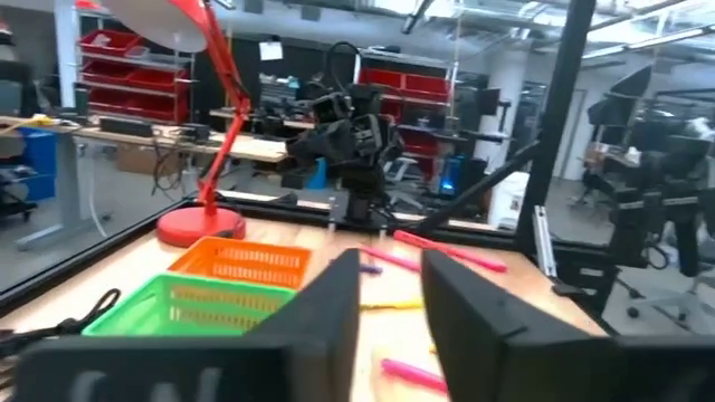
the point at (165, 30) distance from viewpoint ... 45 cm.
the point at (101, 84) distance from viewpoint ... 435 cm.
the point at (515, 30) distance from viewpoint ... 470 cm.
